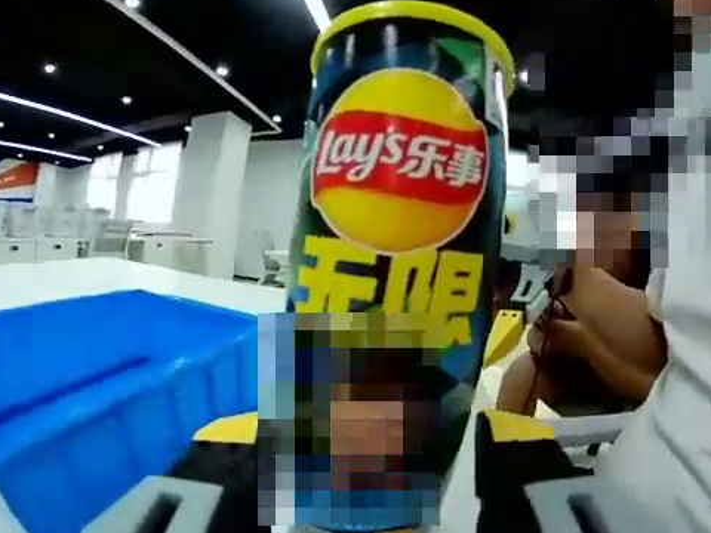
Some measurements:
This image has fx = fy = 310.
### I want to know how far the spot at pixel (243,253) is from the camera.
4.749 metres.

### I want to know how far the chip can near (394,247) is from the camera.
0.065 metres.

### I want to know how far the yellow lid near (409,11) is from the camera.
0.059 metres.

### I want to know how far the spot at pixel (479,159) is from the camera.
0.067 metres.

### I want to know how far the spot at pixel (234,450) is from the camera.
0.076 metres.

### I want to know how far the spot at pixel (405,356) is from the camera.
0.068 metres.

